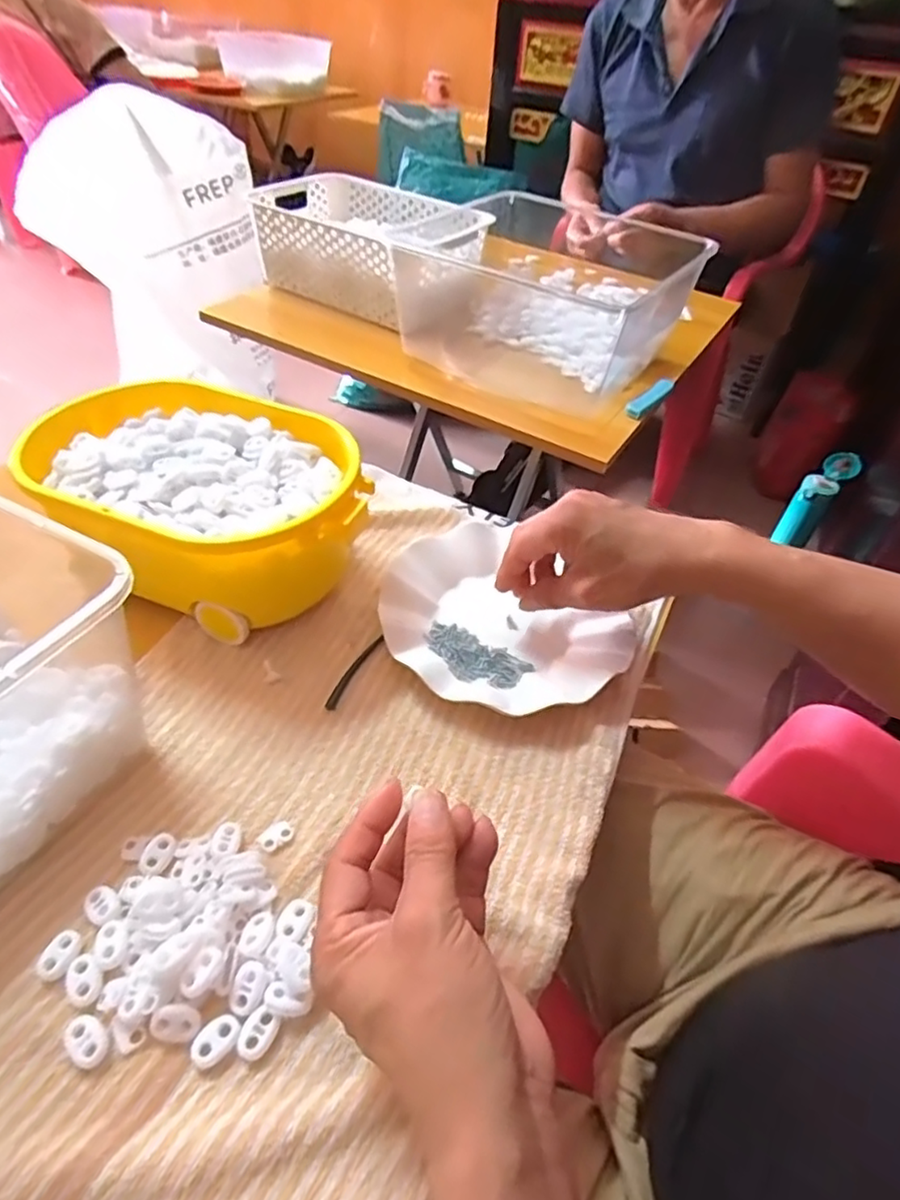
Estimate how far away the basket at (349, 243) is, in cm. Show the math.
Edges: (250, 197), (452, 208)
True size ≈ 28.8 cm
Size in pixels = √((452 − 250)² + (208 − 197)²) = 202 px
Focal length ≈ 630 px
Depth = focal length × true size ÷ size in pixels = 630 × 28.8 ÷ 202 = 89.8 cm
